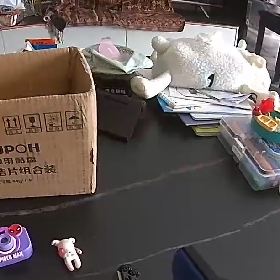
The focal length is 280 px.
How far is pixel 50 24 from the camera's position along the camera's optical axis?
4.280 ft

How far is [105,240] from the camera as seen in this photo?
0.310 metres

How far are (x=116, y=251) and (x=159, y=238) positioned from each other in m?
0.054

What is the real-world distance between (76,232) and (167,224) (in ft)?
0.369

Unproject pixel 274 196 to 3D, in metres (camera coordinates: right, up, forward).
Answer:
(0.217, -0.079, 0.398)

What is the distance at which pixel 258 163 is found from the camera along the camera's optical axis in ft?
1.303

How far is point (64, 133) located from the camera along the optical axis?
29.1cm

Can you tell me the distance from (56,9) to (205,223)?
4.725ft

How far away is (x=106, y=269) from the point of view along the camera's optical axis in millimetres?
279

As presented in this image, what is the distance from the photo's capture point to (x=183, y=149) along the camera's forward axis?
466 millimetres

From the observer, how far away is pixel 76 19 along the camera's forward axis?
1.327 m

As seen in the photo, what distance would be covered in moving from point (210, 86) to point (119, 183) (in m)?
0.304

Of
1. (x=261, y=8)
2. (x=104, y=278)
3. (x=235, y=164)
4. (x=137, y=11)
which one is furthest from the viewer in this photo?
(x=261, y=8)

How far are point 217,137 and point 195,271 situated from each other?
1.412 ft

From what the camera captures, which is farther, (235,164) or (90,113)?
(235,164)

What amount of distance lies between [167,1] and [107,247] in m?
1.588

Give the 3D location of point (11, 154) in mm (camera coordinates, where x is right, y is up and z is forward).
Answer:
(-144, -15, 292)

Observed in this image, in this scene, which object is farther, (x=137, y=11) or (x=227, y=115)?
(x=137, y=11)

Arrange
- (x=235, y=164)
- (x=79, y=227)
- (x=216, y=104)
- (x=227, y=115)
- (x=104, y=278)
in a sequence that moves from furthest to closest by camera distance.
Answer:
(x=216, y=104), (x=227, y=115), (x=235, y=164), (x=79, y=227), (x=104, y=278)

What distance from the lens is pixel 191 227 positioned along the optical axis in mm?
337

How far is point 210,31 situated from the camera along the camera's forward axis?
1.472 m

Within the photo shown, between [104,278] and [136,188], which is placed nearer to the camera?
[104,278]

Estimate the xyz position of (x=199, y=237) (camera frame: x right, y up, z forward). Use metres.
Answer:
(0.079, -0.115, 0.327)
